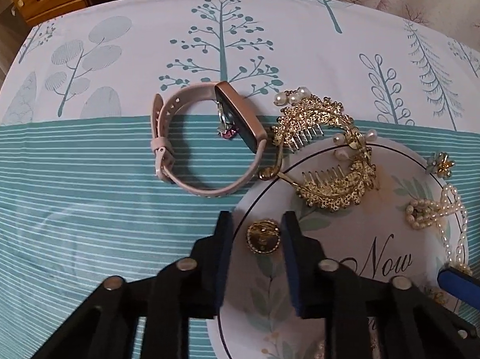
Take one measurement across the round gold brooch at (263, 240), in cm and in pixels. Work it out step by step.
True span ~ 1.9 cm
Opposite edges: (263, 219), (263, 254)
Span in the image = 254 - 219 = 35 px
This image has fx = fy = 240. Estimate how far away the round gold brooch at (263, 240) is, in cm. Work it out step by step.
Distance from the camera = focal length * true span / span in the image = 240 * 1.9 / 35 = 13.0 cm
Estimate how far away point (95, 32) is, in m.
0.17
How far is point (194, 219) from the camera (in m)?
0.13
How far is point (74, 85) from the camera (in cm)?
15.0
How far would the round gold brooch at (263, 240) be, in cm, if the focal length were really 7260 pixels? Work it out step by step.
Distance from the camera = focal length * true span / span in the image = 7260 * 1.9 / 35 = 394.1 cm
